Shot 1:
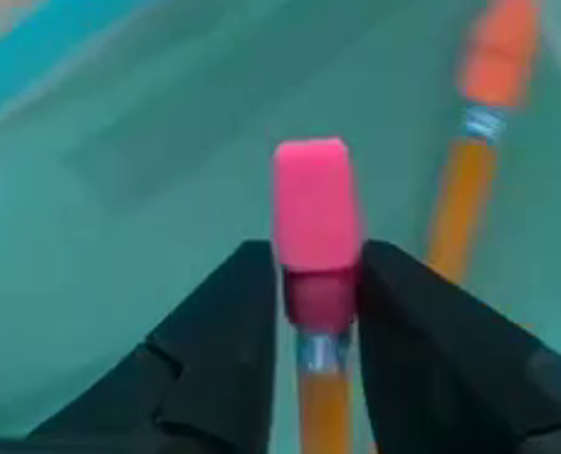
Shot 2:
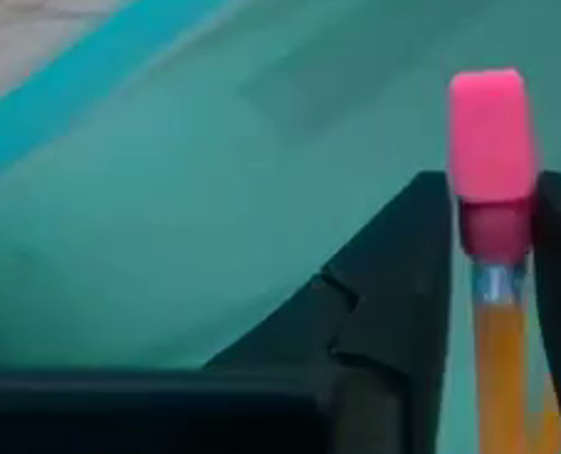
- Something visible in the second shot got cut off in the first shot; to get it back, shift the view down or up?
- down
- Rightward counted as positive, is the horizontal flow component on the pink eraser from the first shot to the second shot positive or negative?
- positive
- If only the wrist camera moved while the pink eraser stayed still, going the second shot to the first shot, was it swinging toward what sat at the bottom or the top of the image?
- the top
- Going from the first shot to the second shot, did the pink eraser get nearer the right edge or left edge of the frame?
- right edge
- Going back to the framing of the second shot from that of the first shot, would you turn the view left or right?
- left
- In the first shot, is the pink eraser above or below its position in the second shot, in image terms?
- below
